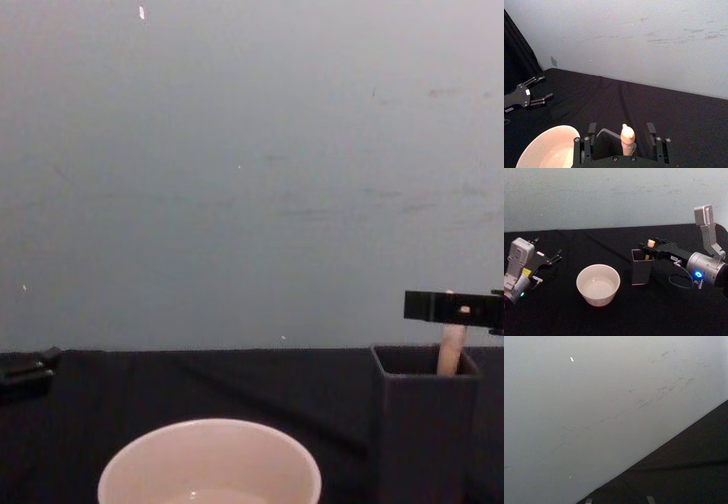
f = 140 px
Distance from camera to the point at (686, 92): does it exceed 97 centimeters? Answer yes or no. No
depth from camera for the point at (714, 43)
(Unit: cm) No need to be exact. 30
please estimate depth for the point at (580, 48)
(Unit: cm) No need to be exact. 59
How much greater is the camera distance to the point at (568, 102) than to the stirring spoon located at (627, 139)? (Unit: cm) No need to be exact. 36
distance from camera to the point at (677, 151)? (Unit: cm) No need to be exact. 28
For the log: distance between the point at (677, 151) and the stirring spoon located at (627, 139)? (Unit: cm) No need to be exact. 18
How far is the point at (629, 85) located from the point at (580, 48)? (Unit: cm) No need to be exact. 27
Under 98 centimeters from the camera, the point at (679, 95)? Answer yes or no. Yes
